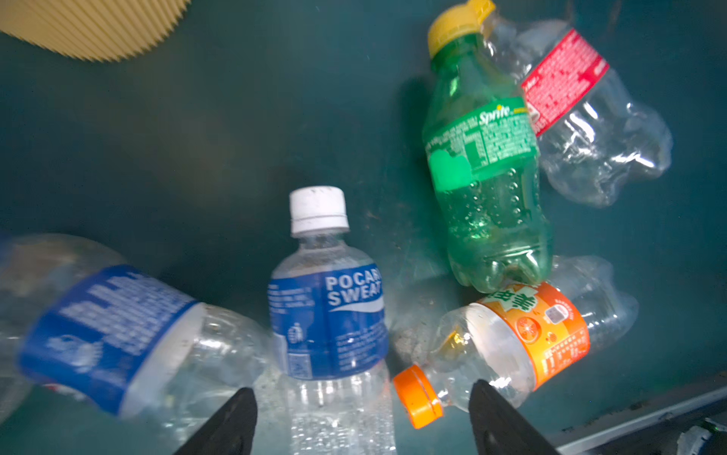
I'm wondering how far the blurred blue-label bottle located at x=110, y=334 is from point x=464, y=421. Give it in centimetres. 22.9 cm
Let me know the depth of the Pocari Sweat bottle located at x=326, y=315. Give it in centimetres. 11.6 cm
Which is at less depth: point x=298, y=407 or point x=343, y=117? Point x=298, y=407
